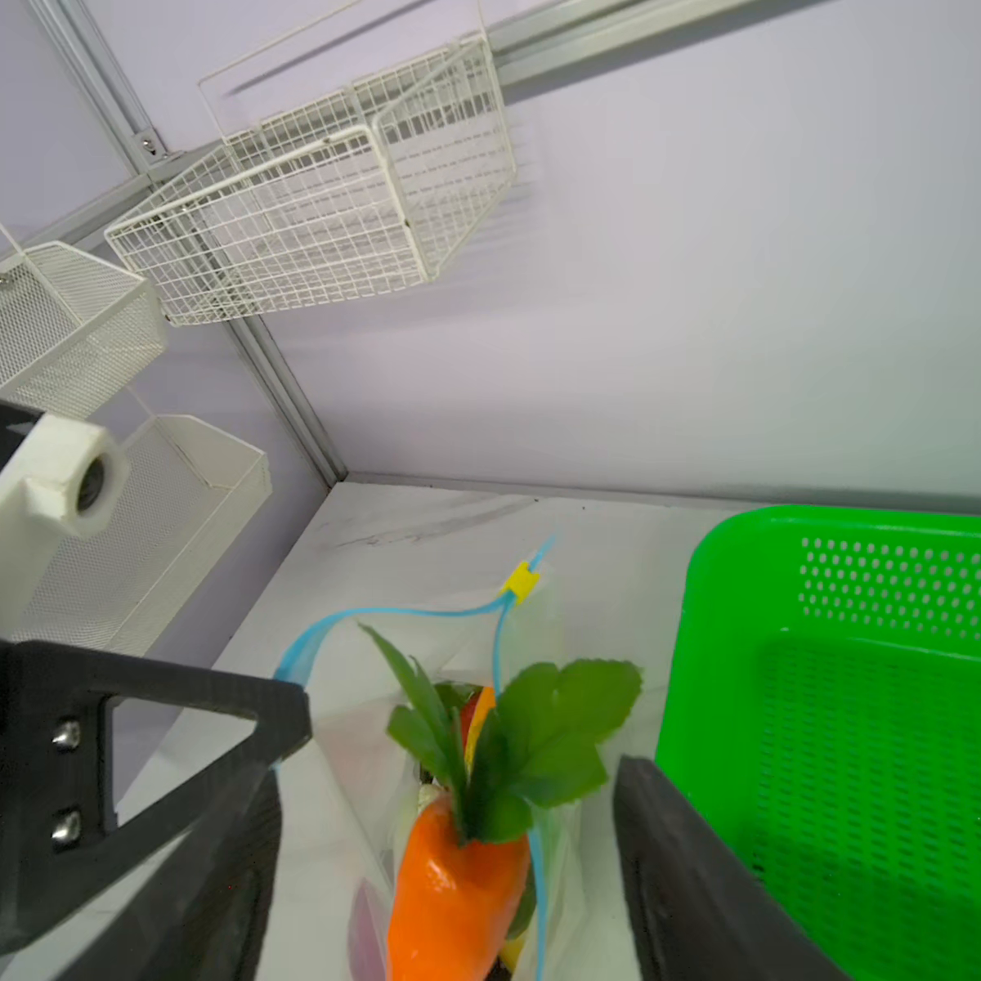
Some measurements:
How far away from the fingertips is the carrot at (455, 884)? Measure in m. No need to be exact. 0.08 meters.
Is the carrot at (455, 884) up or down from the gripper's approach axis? Down.
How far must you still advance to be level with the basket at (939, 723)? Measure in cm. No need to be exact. 18 centimeters.
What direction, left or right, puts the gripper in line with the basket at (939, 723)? Right.
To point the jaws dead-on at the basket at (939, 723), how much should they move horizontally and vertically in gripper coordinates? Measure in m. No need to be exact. Right: 0.32 meters, then down: 0.21 meters.
